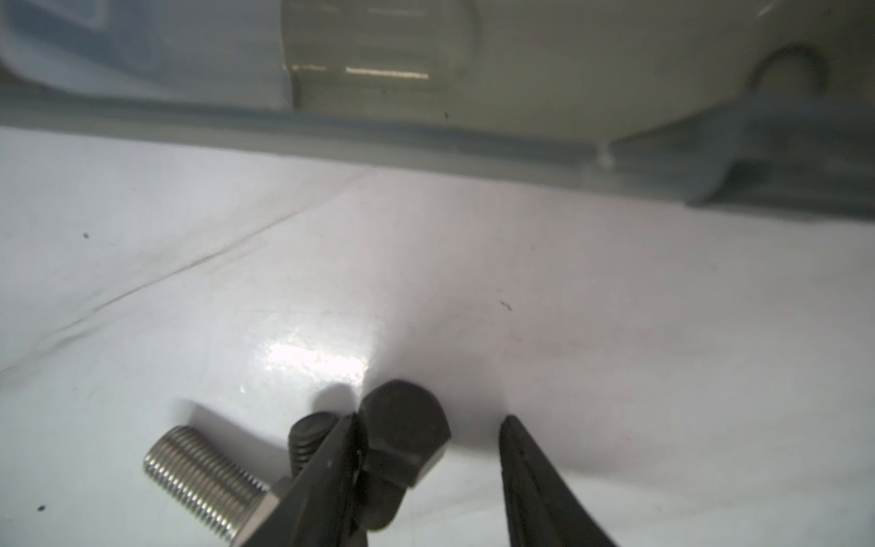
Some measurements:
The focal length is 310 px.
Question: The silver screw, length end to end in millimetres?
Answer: 38 millimeters.

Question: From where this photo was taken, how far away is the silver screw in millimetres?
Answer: 100 millimeters.

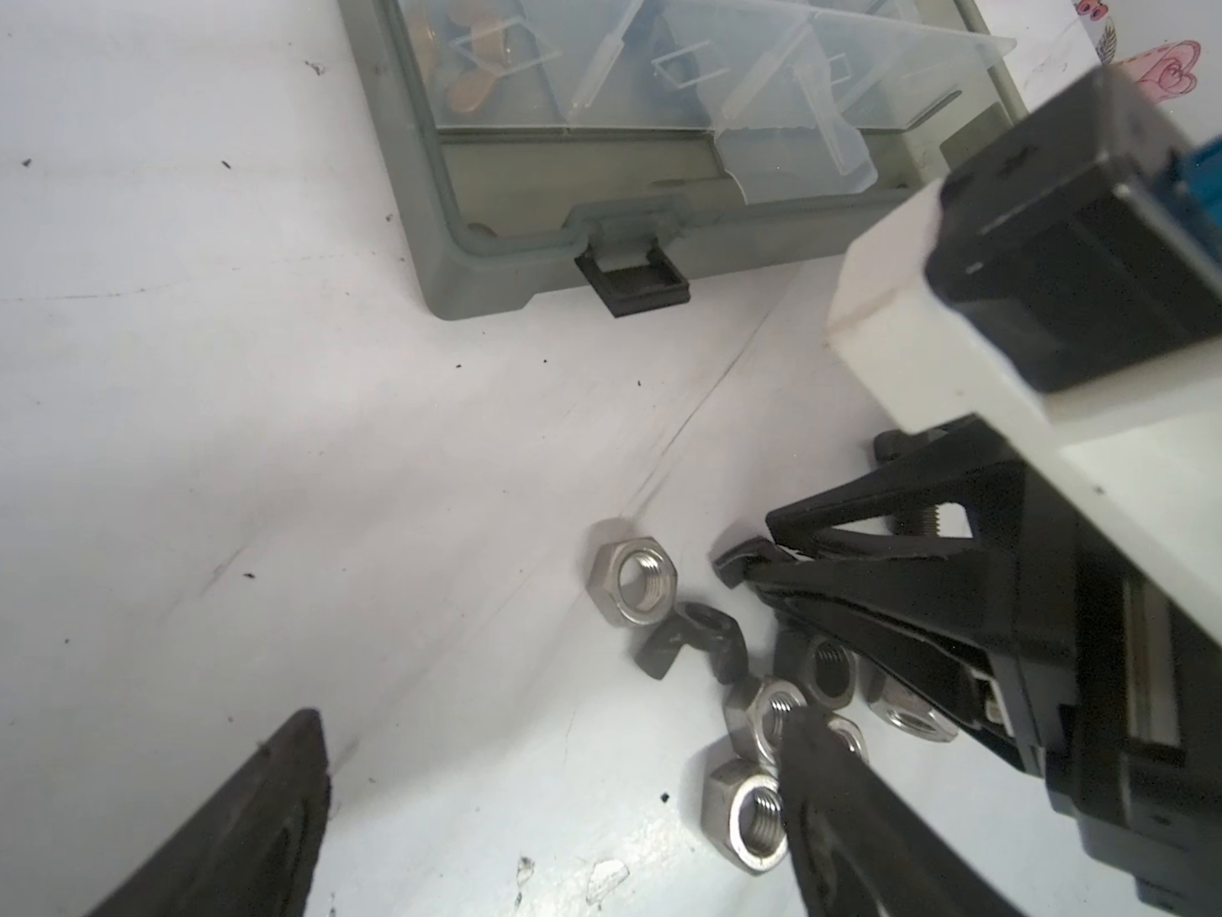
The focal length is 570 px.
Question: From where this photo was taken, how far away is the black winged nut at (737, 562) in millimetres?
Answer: 194 millimeters.

